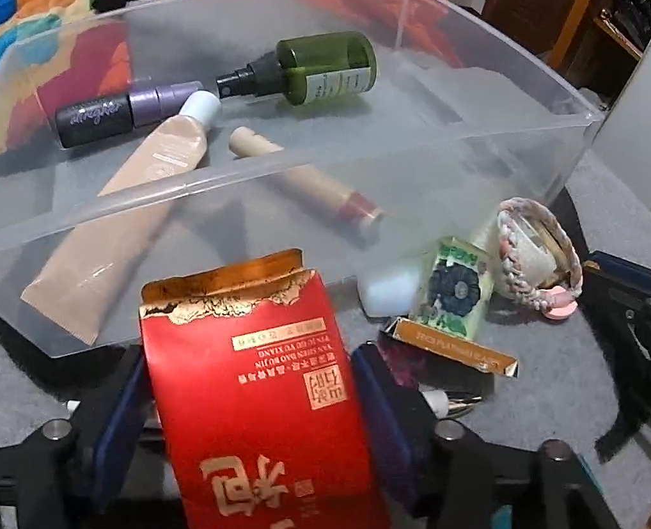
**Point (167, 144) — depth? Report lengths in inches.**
Somewhere near 6.9 in.

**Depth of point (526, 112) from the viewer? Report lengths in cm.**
About 18.1 cm.

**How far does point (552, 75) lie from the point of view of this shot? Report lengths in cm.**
I'd estimate 15.6 cm.

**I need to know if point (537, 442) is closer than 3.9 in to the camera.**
no

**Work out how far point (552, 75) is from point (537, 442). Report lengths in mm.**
Estimated: 166 mm.

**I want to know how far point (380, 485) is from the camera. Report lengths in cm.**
Approximately 9.4 cm.

